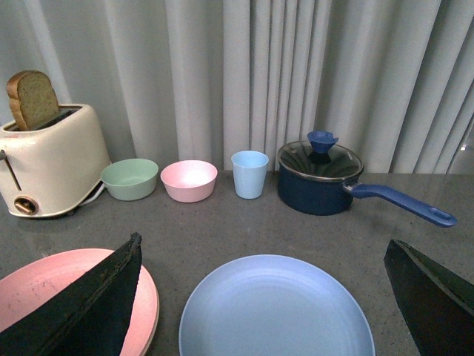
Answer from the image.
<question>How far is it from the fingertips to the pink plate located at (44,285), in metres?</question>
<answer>0.421</answer>
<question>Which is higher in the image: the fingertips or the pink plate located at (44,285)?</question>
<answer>the fingertips</answer>
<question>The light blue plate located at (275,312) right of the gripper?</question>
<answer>yes</answer>
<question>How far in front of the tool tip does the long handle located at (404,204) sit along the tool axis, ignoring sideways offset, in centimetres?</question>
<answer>29.8</answer>
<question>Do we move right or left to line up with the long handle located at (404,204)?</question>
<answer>right</answer>
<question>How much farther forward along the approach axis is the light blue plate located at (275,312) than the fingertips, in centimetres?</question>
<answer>17.1</answer>
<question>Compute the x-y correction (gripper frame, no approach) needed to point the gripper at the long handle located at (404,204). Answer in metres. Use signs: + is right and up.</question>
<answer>(0.247, -0.186)</answer>
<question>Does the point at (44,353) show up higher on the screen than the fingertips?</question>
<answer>no</answer>
